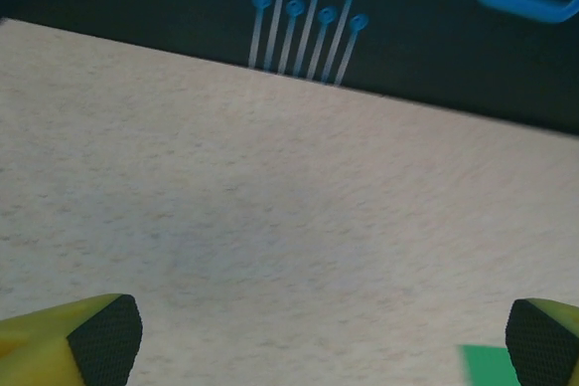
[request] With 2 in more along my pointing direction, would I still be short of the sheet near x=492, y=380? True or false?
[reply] true
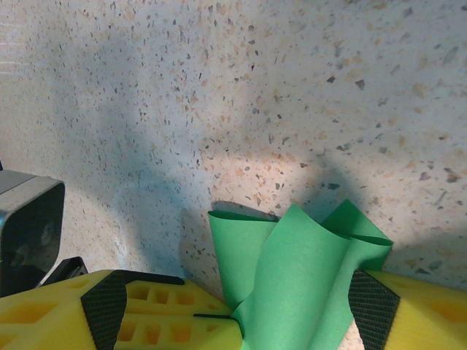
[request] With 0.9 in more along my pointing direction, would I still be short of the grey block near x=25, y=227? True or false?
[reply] false
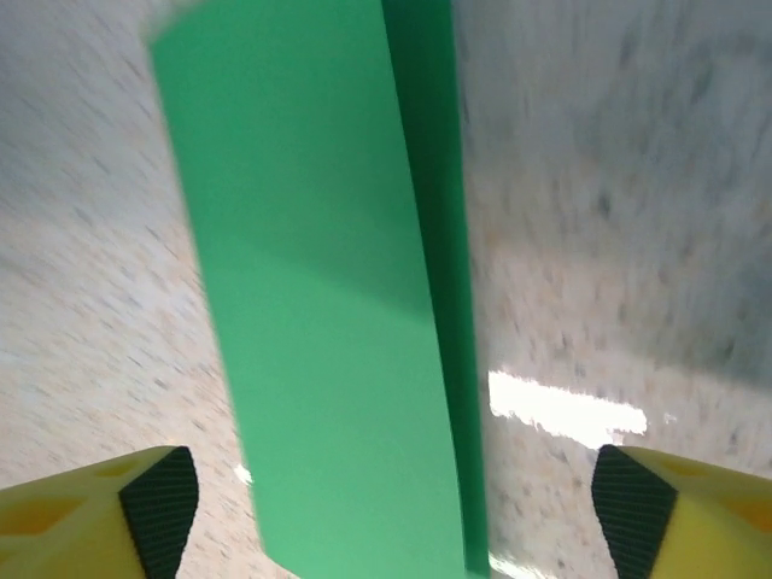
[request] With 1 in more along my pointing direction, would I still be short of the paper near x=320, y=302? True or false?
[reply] true
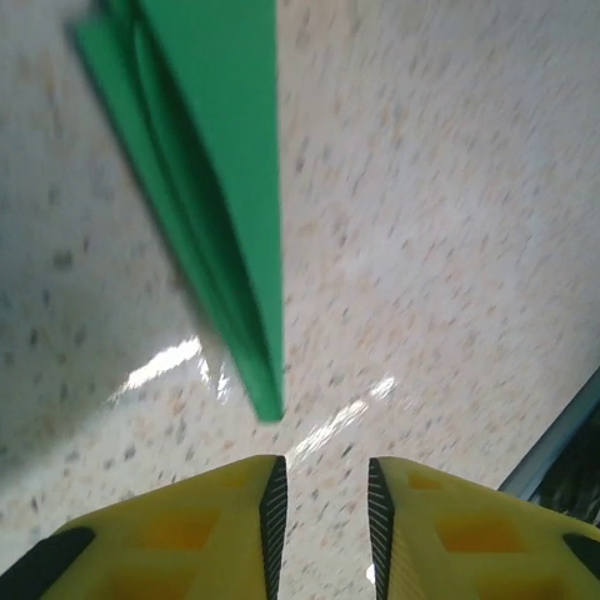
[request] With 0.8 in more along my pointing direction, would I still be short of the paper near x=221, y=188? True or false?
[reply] true
